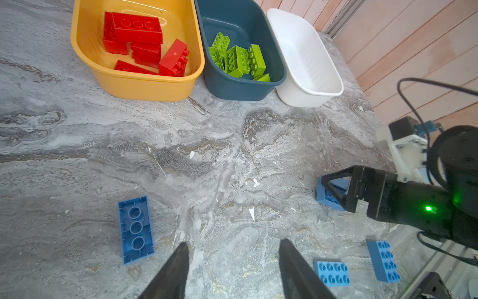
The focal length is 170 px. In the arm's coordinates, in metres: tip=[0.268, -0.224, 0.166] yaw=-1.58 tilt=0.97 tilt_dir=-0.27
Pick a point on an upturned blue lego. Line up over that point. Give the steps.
Upturned blue lego: pixel (136, 231)
Spot straight below the gripper: (194, 243)
Error right in the picture ≈ -0.069 m
Error up in the picture ≈ 0.012 m
Picture right, in the arm's axes = (cos(yaw), sin(yaw)) = (cos(-1.58), sin(-1.58)) = (-0.009, -1.000)
Picture up, in the arm's axes = (-sin(yaw), cos(yaw)) = (1.000, -0.009)
Move = error right × picture right + error up × picture up = -0.069 × (-0.009, -1.000) + 0.012 × (1.000, -0.009) = (0.013, 0.069) m
Goal = tip + move = (0.268, -0.224) + (0.013, 0.069) = (0.281, -0.155) m
Length of the move = √(0.013² + 0.069²) = 0.070 m
Lined up to begin with (within 0.02 m)? 0.070 ≥ 0.02, so no
